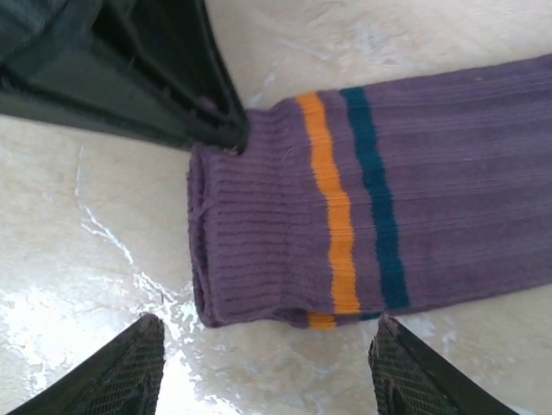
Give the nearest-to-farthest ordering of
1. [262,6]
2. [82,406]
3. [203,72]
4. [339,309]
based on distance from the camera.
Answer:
[82,406] → [203,72] → [339,309] → [262,6]

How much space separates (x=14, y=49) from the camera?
7.1 centimetres

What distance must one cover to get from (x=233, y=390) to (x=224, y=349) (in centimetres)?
1.6

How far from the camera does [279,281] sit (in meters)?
0.146

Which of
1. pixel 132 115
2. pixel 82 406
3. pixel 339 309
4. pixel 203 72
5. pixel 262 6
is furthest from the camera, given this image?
pixel 262 6

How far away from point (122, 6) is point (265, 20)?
110 millimetres

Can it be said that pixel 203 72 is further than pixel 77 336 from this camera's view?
No

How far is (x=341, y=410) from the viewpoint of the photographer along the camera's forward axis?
15.4cm

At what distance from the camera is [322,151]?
0.513 feet

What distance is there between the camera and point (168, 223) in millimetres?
163

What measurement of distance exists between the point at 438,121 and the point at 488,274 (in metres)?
0.065

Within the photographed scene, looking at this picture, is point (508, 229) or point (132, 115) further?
point (508, 229)

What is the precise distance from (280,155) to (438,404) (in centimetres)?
10.7

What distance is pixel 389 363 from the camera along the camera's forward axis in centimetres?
8.6

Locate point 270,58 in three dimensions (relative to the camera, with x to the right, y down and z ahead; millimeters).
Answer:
(-3, -66, 174)

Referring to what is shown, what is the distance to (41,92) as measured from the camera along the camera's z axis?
0.296 ft

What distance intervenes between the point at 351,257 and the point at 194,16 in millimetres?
100

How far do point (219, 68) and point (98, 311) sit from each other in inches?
4.21

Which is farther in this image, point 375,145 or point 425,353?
point 375,145

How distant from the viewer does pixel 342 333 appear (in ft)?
0.518

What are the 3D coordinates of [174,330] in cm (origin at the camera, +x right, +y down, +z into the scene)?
(-4.1, 5.0, 15.7)

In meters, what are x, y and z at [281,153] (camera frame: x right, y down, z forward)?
(0.002, -0.021, 0.154)

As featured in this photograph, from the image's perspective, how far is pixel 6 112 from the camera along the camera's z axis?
97 millimetres
